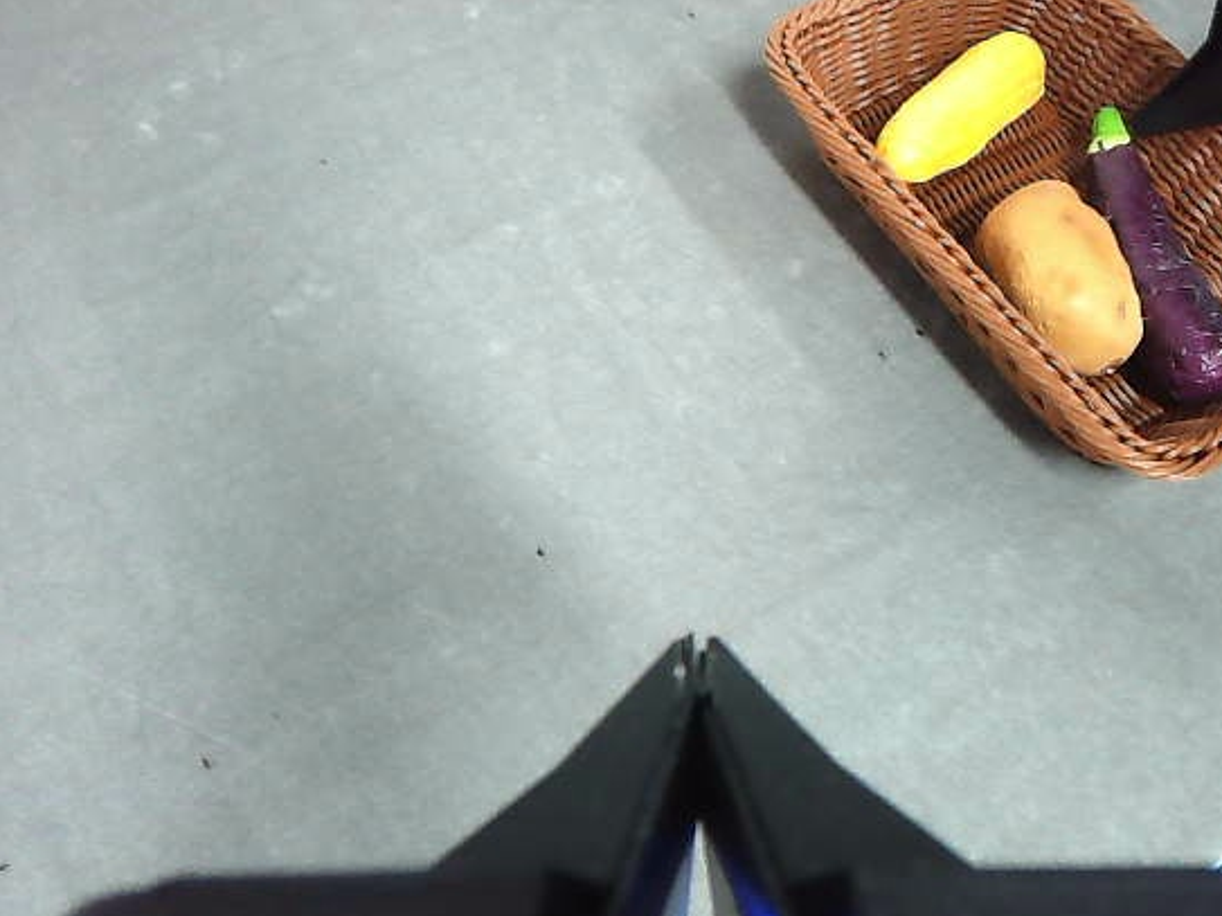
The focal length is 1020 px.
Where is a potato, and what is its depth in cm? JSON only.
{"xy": [1047, 248], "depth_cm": 45.6}
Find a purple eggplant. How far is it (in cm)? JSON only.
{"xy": [1191, 361], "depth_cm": 45.1}
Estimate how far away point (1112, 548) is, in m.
0.458
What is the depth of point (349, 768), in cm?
38.5
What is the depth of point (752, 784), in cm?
9.1
